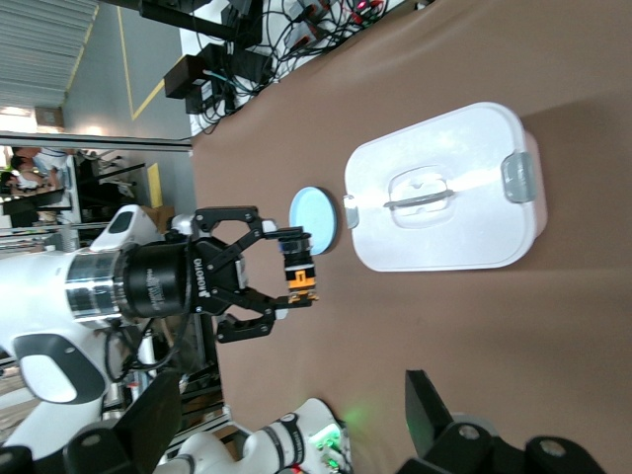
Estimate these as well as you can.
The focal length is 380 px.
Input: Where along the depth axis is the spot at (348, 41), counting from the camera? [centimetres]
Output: 90.6 cm
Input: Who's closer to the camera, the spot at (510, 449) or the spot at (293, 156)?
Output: the spot at (510, 449)
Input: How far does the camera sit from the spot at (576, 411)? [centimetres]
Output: 62.0 cm
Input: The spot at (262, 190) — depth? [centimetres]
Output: 123.5 cm
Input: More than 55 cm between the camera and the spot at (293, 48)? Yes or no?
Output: yes
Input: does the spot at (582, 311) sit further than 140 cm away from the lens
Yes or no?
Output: no
